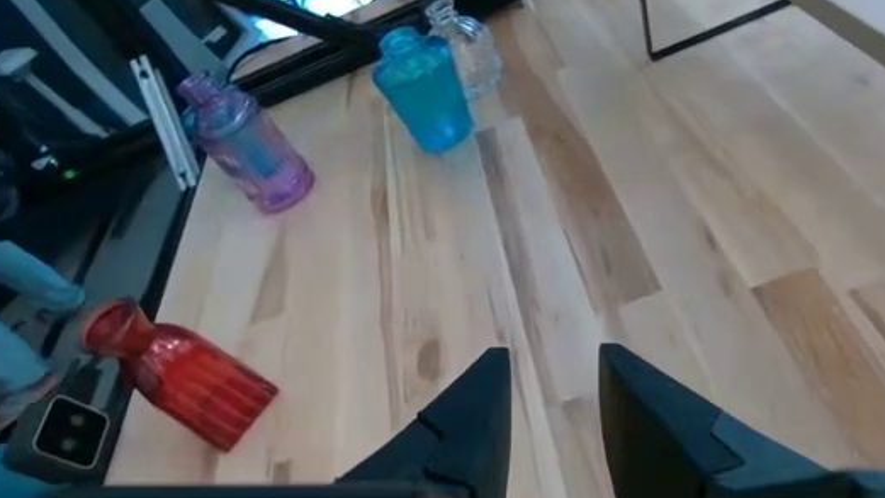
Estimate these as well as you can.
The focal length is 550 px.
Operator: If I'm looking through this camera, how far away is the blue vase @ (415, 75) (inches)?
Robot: ~17.5 in
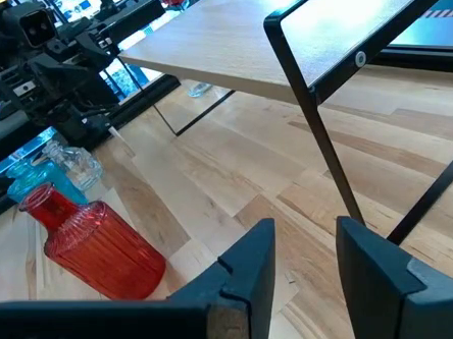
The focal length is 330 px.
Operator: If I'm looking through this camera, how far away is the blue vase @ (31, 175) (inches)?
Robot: ~17.5 in
